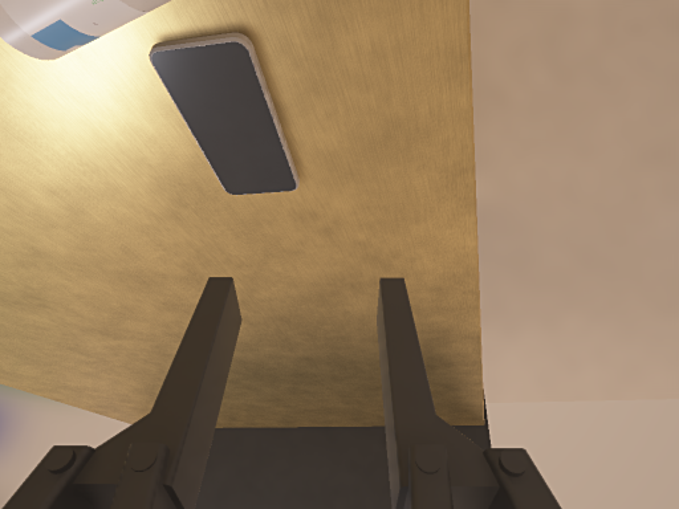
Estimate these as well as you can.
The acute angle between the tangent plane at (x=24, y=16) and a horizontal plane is 6 degrees.
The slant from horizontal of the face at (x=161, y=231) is 0 degrees.
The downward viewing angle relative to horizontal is 32 degrees.
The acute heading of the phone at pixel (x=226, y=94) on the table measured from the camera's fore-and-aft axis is 11 degrees.
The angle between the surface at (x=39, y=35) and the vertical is 75 degrees.
